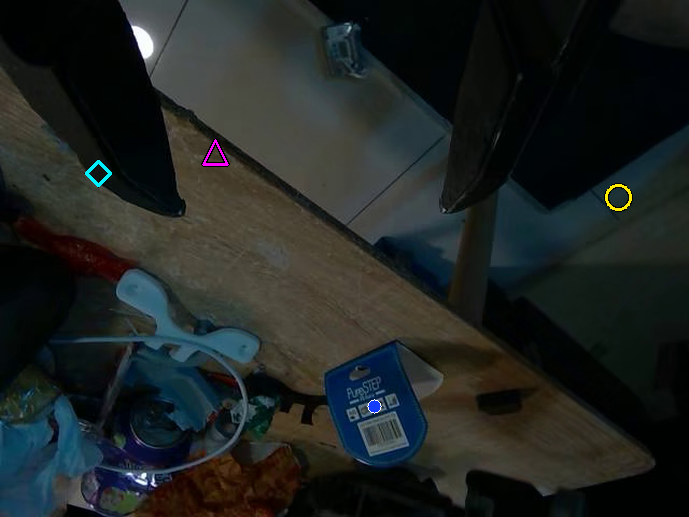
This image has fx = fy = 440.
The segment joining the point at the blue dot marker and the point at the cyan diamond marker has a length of 264 millimeters.
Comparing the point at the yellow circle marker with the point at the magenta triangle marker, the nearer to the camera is the point at the magenta triangle marker.
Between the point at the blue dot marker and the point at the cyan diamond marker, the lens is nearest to the point at the cyan diamond marker.
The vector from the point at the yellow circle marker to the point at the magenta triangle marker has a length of 987 millimeters.
